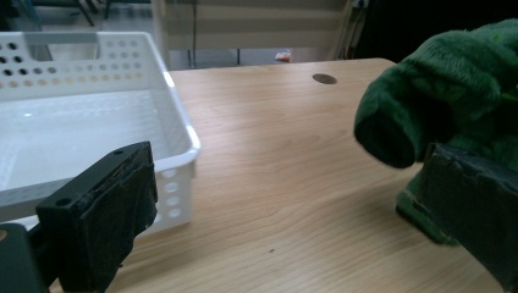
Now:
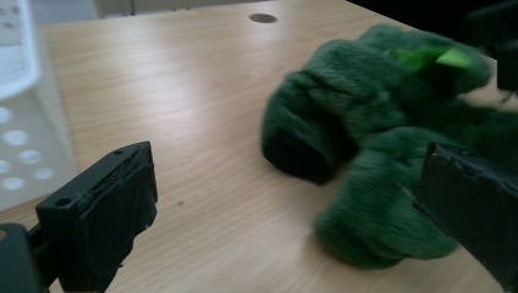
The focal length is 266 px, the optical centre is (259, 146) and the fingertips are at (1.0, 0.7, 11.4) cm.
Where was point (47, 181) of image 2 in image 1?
[174, 218]
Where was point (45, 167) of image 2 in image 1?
[178, 208]
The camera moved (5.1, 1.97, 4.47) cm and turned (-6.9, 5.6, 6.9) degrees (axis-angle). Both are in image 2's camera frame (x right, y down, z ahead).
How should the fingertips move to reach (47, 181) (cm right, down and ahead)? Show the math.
In image 1: (174, 218)
Lens distortion: small
Without the rotation = (174, 218) rotated by (6.9, -5.6, -6.9) degrees = (155, 198)
Disparity in x = 155 - 47 = 108 px
Pixels from centre = 155 - 259 = -104 px
Depth = (focal length * move right - pixels from centre * move ahead) / disparity = (266 * 5.1 - (-104) * 4.47) / 108 = (1356.6 - (-464.88)) / 108 = 1821.48 / 108 = 16.9 cm
Right of the camera = (x - centre x) * depth / focal length = (47 - 259) * 16.9 / 266 = -13.5 cm
Down from the camera = (y - centre y) * depth / focal length = (181 - 146) * 16.9 / 266 = 2.2 cm
Offset = (right, down, depth) - fingertips = (-13.5, 2.2, 16.9) - (1.0, 0.7, 11.4) = (-14.5, 1.5, 5.5) cm
Would the fingertips close on that exact spot? no
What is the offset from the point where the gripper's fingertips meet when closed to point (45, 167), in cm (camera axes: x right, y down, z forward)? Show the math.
In image 1: (178, 208)
Lens distortion: small
Without the rotation = (178, 208) rotated by (6.9, -5.6, -6.9) degrees = (157, 187)
Disparity in x = 157 - 45 = 112 px
Pixels from centre = 157 - 259 = -102 px
Depth = (focal length * move right - pixels from centre * move ahead) / disparity = (266 * 5.1 - (-102) * 4.47) / 112 = (1356.6 - (-455.94)) / 112 = 1812.54 / 112 = 16.2 cm
Right of the camera = (x - centre x) * depth / focal length = (45 - 259) * 16.2 / 266 = -13.0 cm
Down from the camera = (y - centre y) * depth / focal length = (167 - 146) * 16.2 / 266 = 1.3 cm
Offset = (right, down, depth) - fingertips = (-13.0, 1.3, 16.2) - (1.0, 0.7, 11.4) = (-14.0, 0.6, 4.8) cm
Would the fingertips close on that exact spot? no
